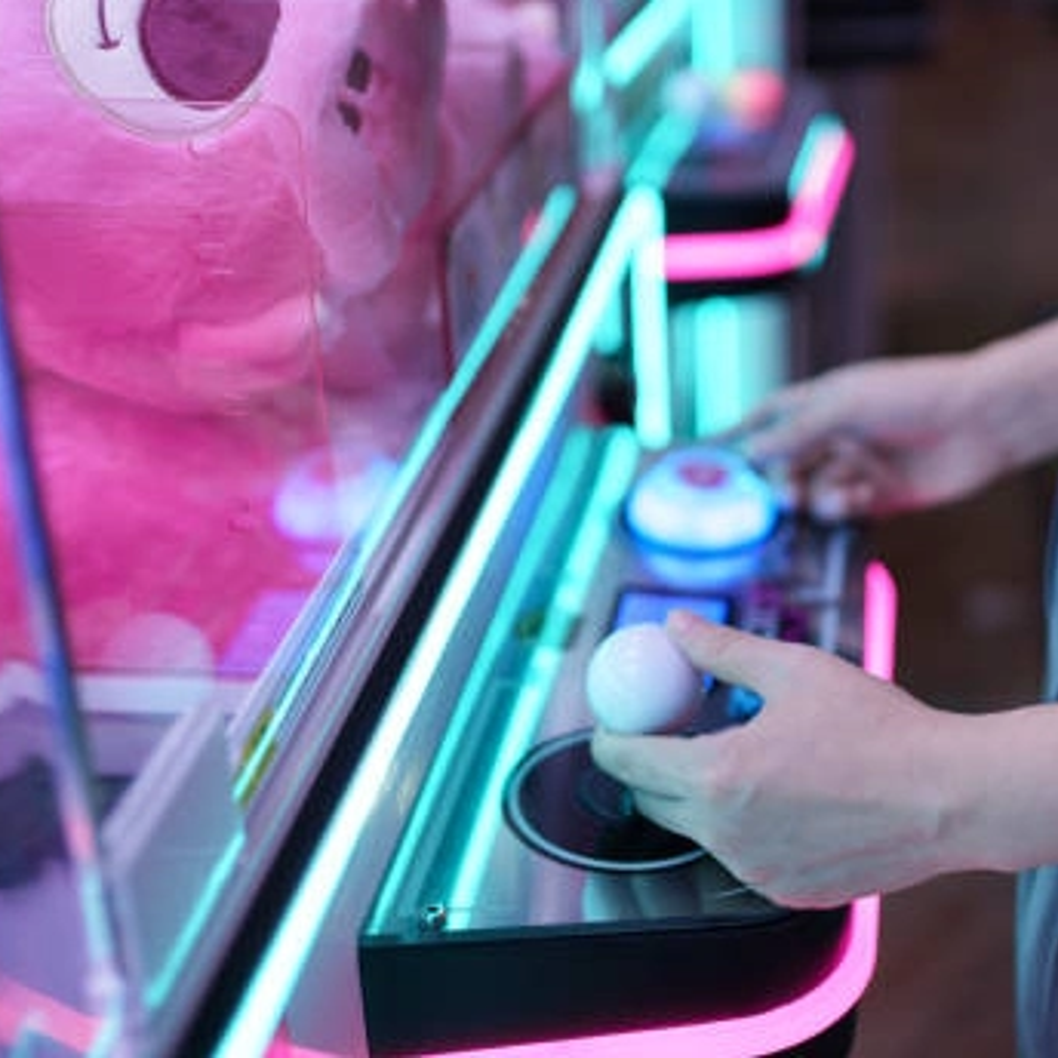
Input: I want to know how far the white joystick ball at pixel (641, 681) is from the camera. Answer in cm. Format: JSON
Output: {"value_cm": 105.9}
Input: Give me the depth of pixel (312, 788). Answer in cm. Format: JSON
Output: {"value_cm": 97.3}
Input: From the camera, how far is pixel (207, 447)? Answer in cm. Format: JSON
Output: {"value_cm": 105.1}
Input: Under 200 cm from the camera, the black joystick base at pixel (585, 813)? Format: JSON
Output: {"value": true}
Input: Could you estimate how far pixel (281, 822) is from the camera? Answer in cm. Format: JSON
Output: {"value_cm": 95.0}
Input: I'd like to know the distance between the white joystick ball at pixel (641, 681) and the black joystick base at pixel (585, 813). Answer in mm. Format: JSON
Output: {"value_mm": 61}
